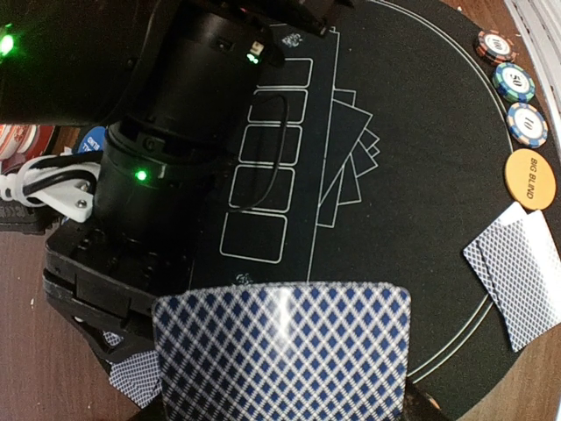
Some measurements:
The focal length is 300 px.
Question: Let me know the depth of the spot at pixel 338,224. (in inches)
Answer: 7.7 inches.

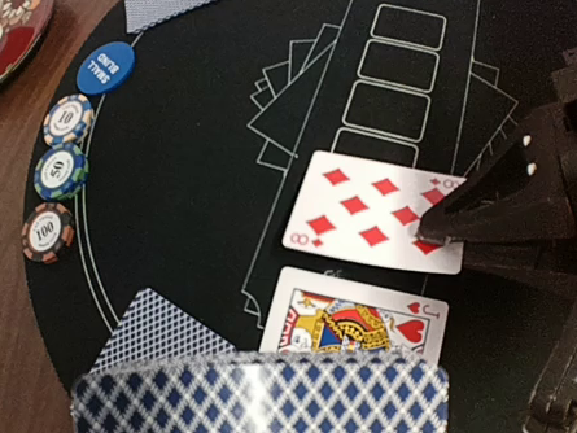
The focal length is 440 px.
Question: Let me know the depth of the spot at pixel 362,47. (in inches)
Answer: 10.3 inches.

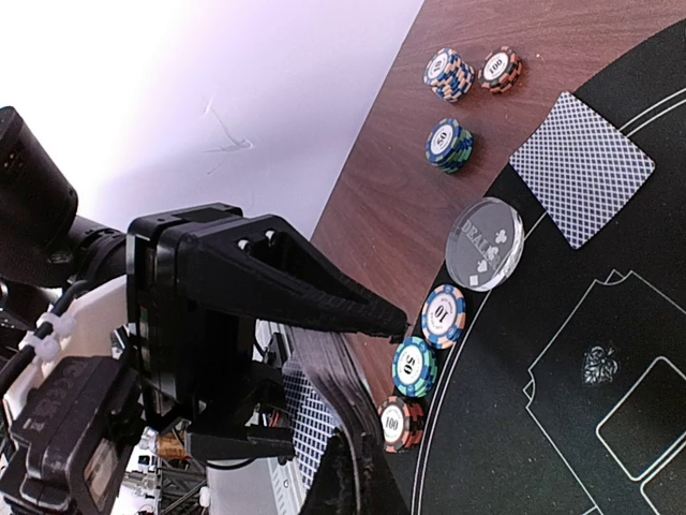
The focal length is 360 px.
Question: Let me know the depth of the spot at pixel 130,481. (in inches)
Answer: 90.6 inches.

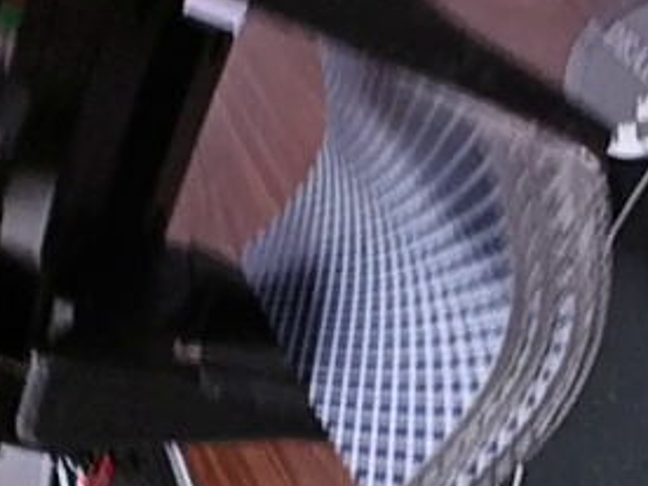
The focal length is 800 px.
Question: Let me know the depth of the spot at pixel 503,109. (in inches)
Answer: 4.4 inches.

